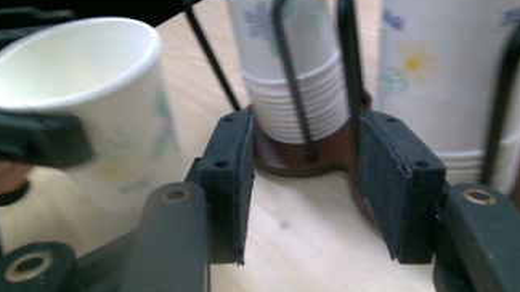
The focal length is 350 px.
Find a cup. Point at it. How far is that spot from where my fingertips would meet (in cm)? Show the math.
Where the fingertips would meet: at (304, 137), depth ≈ 11.2 cm
Cup: at (81, 69), depth ≈ 17.6 cm
Ahead = object depth − fingertip depth = 17.6 − 11.2 = 6.4 cm
Right of the fingertips ≈ -10.8 cm
Down from the fingertips ≈ -3.0 cm
Total distance = √(ahead² + right² + down²) = √(6.4² + (-10.8)² + (-3.0)²) = 12.9 cm
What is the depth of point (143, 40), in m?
0.169
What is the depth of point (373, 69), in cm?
31.3
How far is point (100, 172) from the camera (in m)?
0.146
